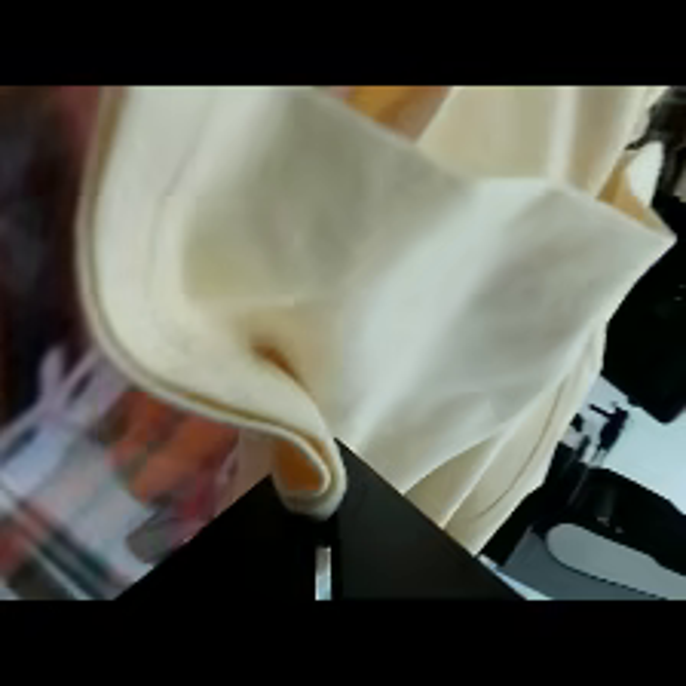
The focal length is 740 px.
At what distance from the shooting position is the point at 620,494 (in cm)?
71.6

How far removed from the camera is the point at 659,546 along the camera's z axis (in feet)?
2.203

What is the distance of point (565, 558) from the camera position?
27.82 inches

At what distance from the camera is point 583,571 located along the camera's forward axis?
706 millimetres

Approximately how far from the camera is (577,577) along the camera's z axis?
715mm

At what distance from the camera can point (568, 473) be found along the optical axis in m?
0.709

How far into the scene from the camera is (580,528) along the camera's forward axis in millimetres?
685

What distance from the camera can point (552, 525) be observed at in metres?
0.699

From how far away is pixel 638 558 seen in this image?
0.671 metres
